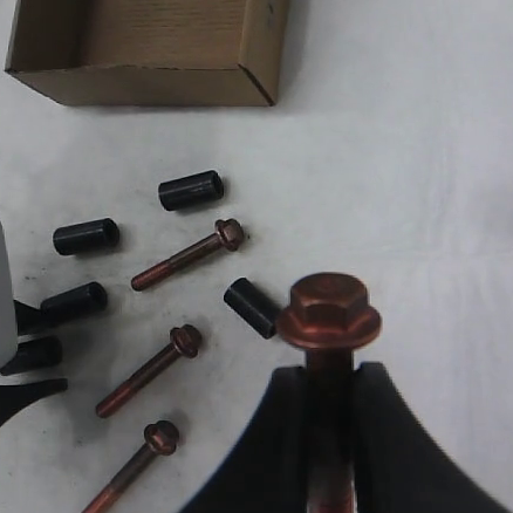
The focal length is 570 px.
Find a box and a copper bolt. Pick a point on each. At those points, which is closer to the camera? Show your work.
Box: at (143, 34), depth ≈ 38.7 cm
Copper bolt: at (328, 313), depth ≈ 10.0 cm
Compare the depths: 10.0 < 38.7
Closer to the camera: copper bolt
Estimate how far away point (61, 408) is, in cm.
34.9
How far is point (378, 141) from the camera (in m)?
0.340
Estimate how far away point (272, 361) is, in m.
0.329
